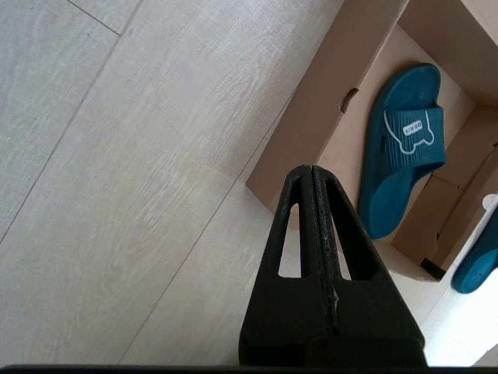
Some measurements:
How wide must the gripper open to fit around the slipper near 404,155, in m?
About 0.117 m

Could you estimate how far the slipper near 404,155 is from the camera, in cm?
About 48.4 cm

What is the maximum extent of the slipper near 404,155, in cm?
About 25.4 cm

